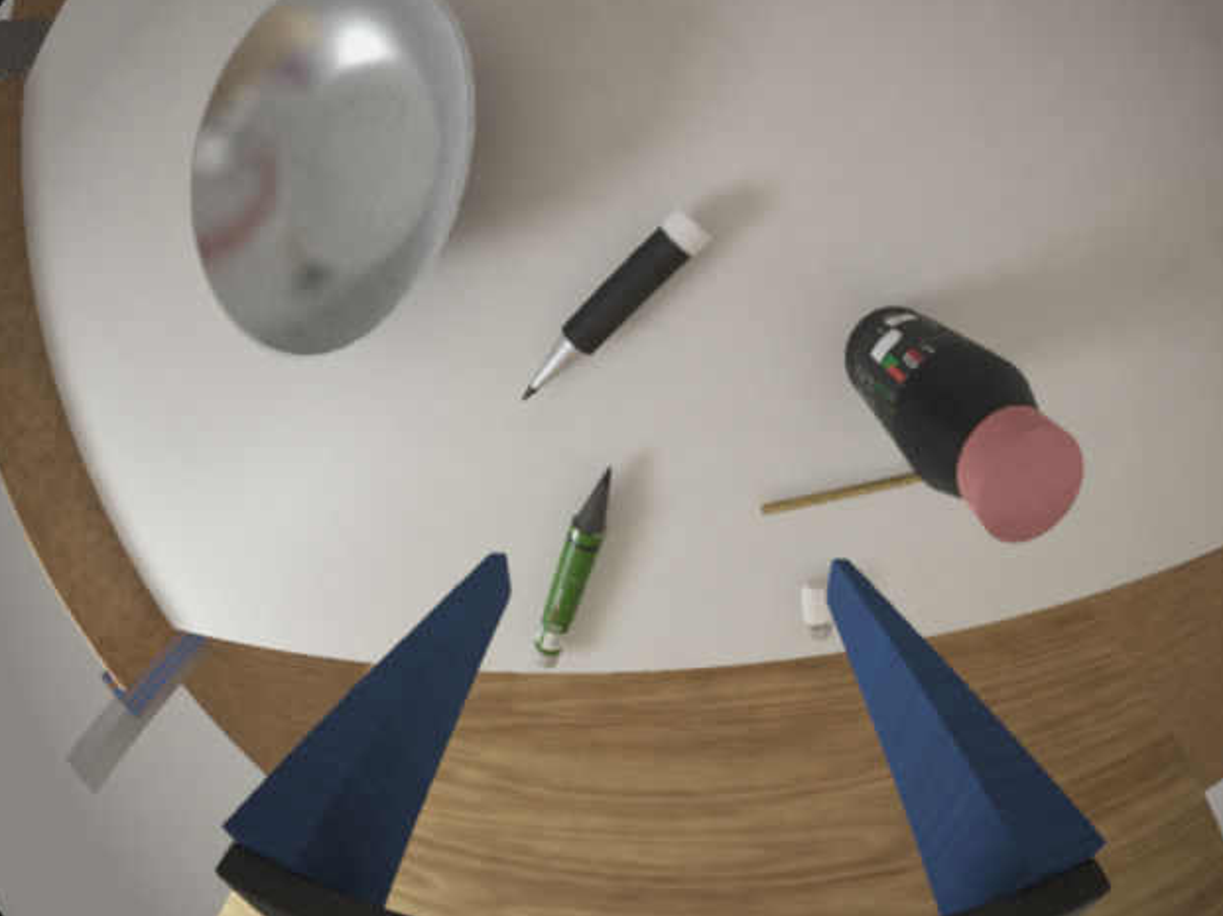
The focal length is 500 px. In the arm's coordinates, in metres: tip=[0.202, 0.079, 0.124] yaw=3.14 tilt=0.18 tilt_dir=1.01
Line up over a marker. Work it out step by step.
Marker: pixel (621, 294)
Where the gripper would land: (695, 420)
Offset right in the image ≈ -0.028 m
Offset up in the image ≈ 0.057 m
Image right, in the arm's axes = (cos(yaw), sin(yaw)) = (cos(3.14), sin(3.14)) = (-1.000, 0.002)
Image up, in the arm's axes = (-sin(yaw), cos(yaw)) = (-0.002, -1.000)
Move = offset right · image right + offset up · image up = -0.028 · (-1.000, 0.002) + 0.057 · (-0.002, -1.000) = (0.028, -0.057) m
New position = tip + move = (0.202, 0.079) + (0.028, -0.057) = (0.230, 0.022) m
Length of the move = √(0.028² + (-0.057)²) = 0.064 m
Lined up before moving (within 0.02 m)? 0.064 ≥ 0.02, so no
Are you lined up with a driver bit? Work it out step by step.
Driver bit: pixel (839, 493)
Where the gripper would land: (695, 420)
Offset right in the image ≈ 0.067 m
Offset up in the image ≈ -0.029 m
Image right, in the arm's axes = (cos(yaw), sin(yaw)) = (cos(3.14), sin(3.14)) = (-1.000, 0.002)
Image up, in the arm's axes = (-sin(yaw), cos(yaw)) = (-0.002, -1.000)
Move = offset right · image right + offset up · image up = 0.067 · (-1.000, 0.002) + (-0.029) · (-0.002, -1.000) = (-0.067, 0.029) m
New position = tip + move = (0.202, 0.079) + (-0.067, 0.029) = (0.135, 0.108) m
Length of the move = √((-0.067)² + 0.029²) = 0.073 m
Lined up (within 0.02 m)? 0.073 ≥ 0.02, so no
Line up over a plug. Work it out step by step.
Plug: pixel (816, 609)
Where the gripper would land: (695, 420)
Offset right in the image ≈ 0.066 m
Offset up in the image ≈ -0.092 m
Image right, in the arm's axes = (cos(yaw), sin(yaw)) = (cos(3.14), sin(3.14)) = (-1.000, 0.002)
Image up, in the arm's axes = (-sin(yaw), cos(yaw)) = (-0.002, -1.000)
Move = offset right · image right + offset up · image up = 0.066 · (-1.000, 0.002) + (-0.092) · (-0.002, -1.000) = (-0.066, 0.092) m
New position = tip + move = (0.202, 0.079) + (-0.066, 0.092) = (0.136, 0.171) m
Length of the move = √((-0.066)² + 0.092²) = 0.113 m
Lined up before moving (within 0.02 m)? 0.113 ≥ 0.02, so no
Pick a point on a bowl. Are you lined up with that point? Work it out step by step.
Bowl: pixel (333, 160)
Where the gripper would land: (695, 420)
Offset right in the image ≈ -0.173 m
Offset up in the image ≈ 0.131 m
Image right, in the arm's axes = (cos(yaw), sin(yaw)) = (cos(3.14), sin(3.14)) = (-1.000, 0.002)
Image up, in the arm's axes = (-sin(yaw), cos(yaw)) = (-0.002, -1.000)
Move = offset right · image right + offset up · image up = -0.173 · (-1.000, 0.002) + 0.131 · (-0.002, -1.000) = (0.173, -0.131) m
New position = tip + move = (0.202, 0.079) + (0.173, -0.131) = (0.375, -0.052) m
Length of the move = √(0.173² + (-0.131)²) = 0.217 m
Lined up (within 0.02 m)? 0.217 ≥ 0.02, so no
